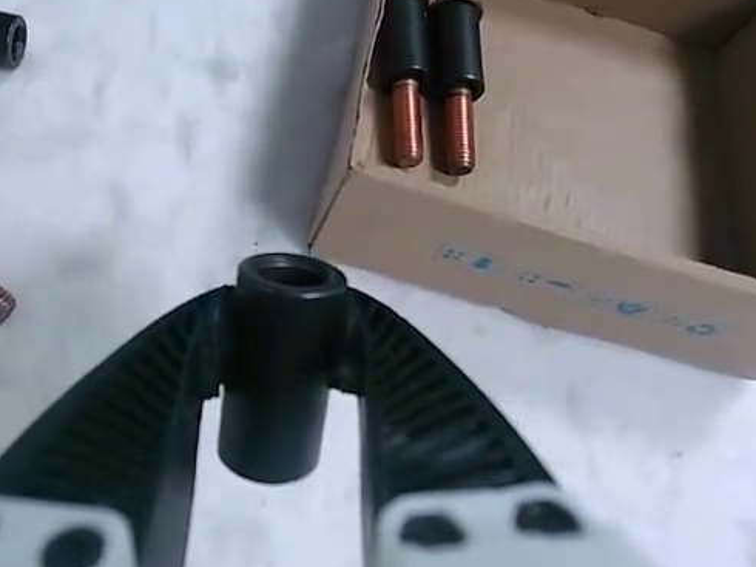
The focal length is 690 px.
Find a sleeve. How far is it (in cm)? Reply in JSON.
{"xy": [275, 394], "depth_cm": 12.1}
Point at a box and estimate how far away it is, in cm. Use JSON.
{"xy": [526, 274], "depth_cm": 19.5}
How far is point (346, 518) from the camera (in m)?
0.179
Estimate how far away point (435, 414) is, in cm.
9.7
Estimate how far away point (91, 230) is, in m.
0.202
